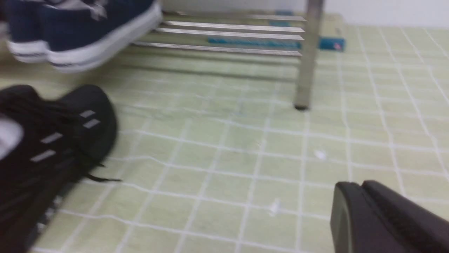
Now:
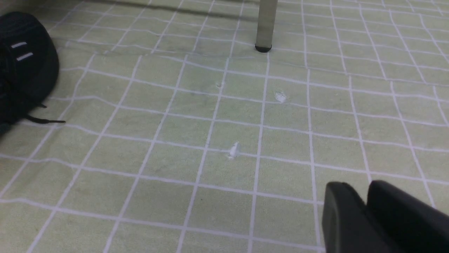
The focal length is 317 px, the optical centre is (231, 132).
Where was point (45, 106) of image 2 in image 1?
[104, 165]
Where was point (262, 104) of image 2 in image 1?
[301, 161]
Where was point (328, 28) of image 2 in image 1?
[365, 85]
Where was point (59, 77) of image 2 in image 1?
[118, 140]
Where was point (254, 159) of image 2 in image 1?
[295, 216]
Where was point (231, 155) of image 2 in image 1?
[272, 212]
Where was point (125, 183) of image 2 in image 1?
[173, 239]
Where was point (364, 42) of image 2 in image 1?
[403, 97]
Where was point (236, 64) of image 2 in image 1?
[276, 123]
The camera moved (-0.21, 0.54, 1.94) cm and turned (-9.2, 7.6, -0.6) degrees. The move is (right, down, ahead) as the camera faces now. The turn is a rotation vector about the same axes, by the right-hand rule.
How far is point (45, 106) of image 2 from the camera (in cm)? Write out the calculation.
In image 1: (104, 165)
Lens distortion: small
Corrected for the turn = (104, 165) rotated by (9.2, -7.6, 0.6) degrees = (53, 113)
Disparity in x = 53 - 45 = 8 px, too small to triangulate
Depth ≈ 31.1 cm
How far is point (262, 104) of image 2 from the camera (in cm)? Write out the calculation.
In image 1: (301, 161)
Lens distortion: small
Corrected for the turn = (301, 161) rotated by (9.2, -7.6, 0.6) degrees = (258, 110)
Disparity in y = 110 - 104 = 6 px, too small to triangulate
Depth ≈ 33.8 cm
